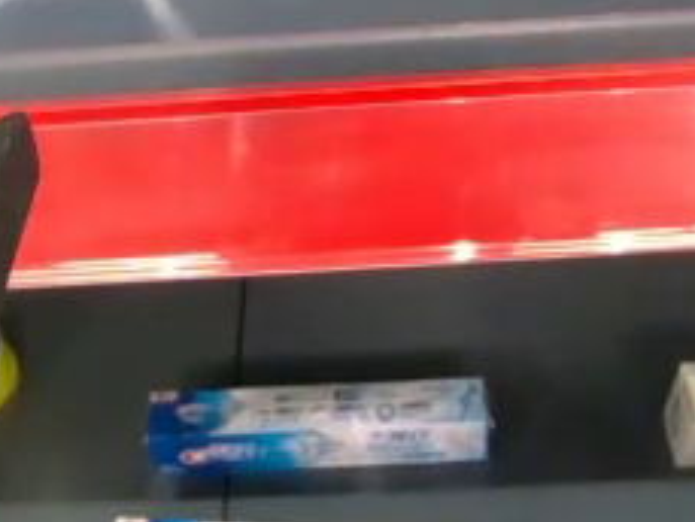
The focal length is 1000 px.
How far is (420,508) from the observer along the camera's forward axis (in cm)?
60.1

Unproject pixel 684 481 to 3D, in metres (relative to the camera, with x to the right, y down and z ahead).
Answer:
(0.202, 0.131, 0.601)

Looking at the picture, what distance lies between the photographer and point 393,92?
0.202 metres

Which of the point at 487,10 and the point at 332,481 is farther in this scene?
the point at 332,481

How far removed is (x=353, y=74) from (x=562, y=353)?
0.489 meters

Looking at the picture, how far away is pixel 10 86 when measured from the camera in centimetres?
20.7

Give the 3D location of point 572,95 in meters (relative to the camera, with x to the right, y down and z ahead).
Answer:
(0.046, -0.034, 0.202)

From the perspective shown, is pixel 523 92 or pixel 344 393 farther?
pixel 344 393

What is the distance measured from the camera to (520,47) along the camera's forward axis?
20.3 centimetres

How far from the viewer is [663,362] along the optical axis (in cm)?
65.2

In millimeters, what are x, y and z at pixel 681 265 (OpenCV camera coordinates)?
(234, 3, 697)

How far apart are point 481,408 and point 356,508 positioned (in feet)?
0.316

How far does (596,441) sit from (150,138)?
480 millimetres

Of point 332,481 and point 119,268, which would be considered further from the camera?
point 332,481

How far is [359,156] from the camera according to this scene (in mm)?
207

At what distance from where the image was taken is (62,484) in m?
0.627

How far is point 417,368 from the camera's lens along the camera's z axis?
66.2 centimetres

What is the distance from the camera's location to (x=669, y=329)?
2.192 ft

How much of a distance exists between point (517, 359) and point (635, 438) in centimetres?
8.9

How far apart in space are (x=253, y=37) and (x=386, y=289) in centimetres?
49.8
